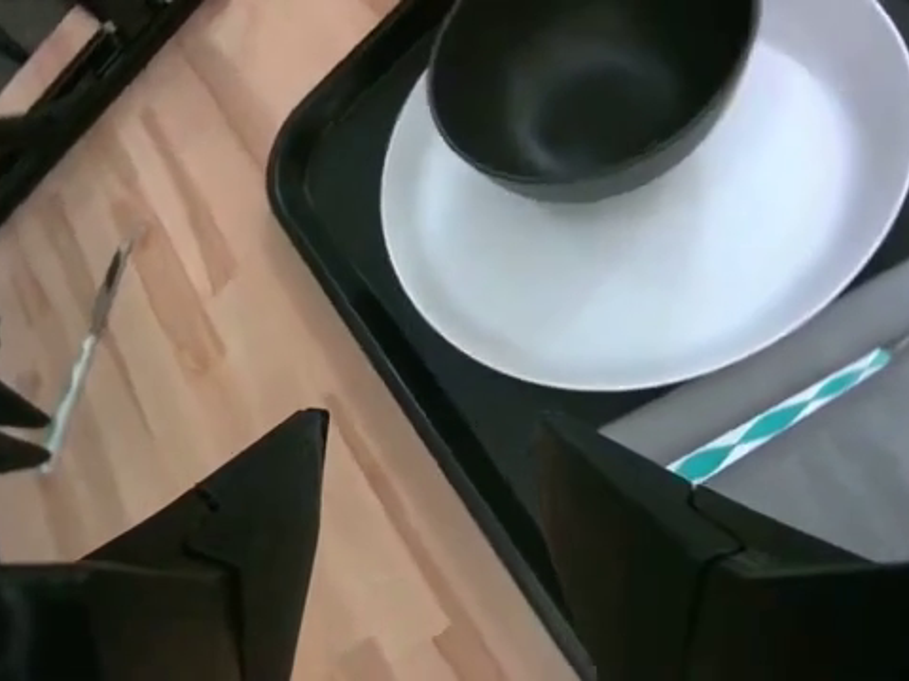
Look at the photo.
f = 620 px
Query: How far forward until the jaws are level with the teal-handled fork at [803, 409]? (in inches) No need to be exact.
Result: approx. 6 in
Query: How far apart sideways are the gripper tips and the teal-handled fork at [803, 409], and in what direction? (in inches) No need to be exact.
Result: 7 in right
